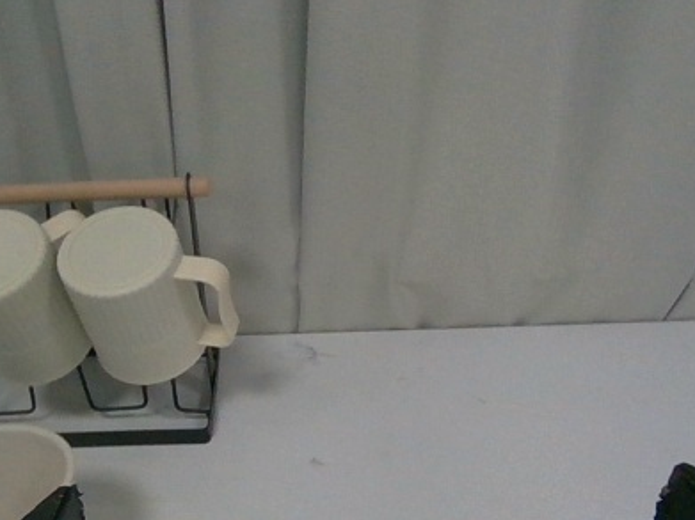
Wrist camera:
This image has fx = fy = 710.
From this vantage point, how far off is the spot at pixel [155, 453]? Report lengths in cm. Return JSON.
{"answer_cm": 48.4}
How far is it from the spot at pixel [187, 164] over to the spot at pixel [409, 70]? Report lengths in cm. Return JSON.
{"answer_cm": 17.2}
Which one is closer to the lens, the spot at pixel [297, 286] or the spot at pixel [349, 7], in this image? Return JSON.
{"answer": "spot at pixel [349, 7]"}
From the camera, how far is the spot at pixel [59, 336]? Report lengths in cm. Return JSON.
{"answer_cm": 43.1}
